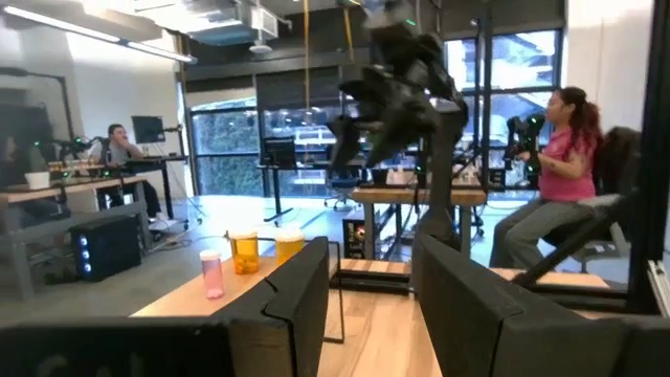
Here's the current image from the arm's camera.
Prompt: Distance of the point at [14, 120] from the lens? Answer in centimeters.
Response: Approximately 318.4cm

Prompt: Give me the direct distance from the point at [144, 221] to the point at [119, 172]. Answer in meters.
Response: Approximately 0.597m

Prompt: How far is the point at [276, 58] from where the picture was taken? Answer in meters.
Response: Approximately 4.683m

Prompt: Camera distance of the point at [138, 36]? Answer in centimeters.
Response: Approximately 414.1cm

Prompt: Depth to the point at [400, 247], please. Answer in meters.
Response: Approximately 2.901m

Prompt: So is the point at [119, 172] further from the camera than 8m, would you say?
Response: No

